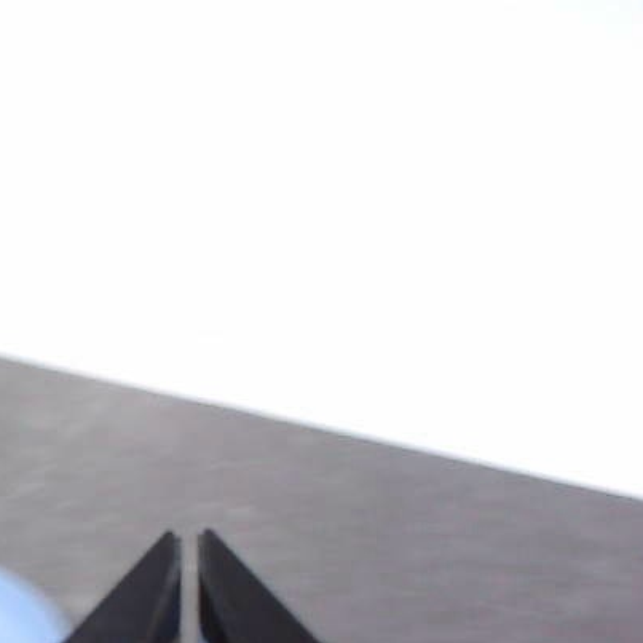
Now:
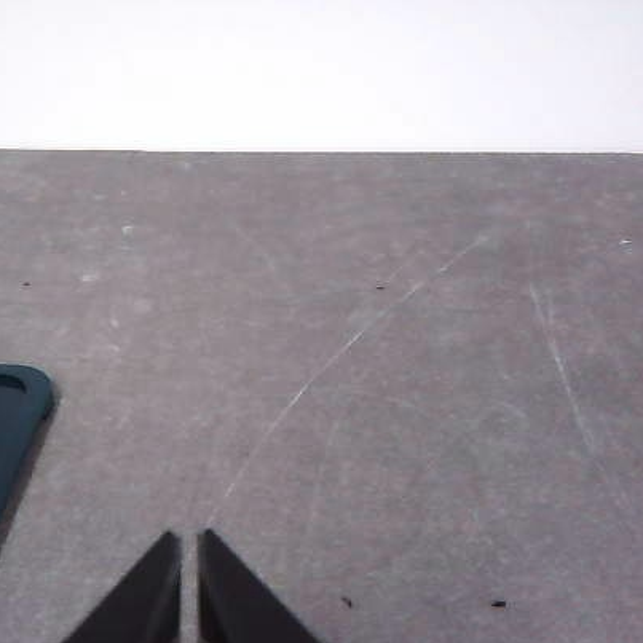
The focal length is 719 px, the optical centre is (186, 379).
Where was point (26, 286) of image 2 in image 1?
hidden
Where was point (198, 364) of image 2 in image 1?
out of view
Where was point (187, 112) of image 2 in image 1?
[311, 391]
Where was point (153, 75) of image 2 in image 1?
[288, 357]
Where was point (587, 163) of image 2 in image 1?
out of view
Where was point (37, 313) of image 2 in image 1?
hidden
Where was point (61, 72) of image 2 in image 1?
[207, 338]
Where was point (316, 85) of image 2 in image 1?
[435, 395]
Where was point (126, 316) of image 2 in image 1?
hidden
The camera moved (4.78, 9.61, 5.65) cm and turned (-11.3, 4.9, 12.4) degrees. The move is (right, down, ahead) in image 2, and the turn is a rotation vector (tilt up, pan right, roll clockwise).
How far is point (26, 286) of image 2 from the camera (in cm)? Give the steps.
In image 1: hidden, so can't triangulate
Estimated depth ≈ 45.5 cm
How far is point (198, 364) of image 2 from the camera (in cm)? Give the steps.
In image 1: out of view, so can't triangulate
Estimated depth ≈ 38.1 cm
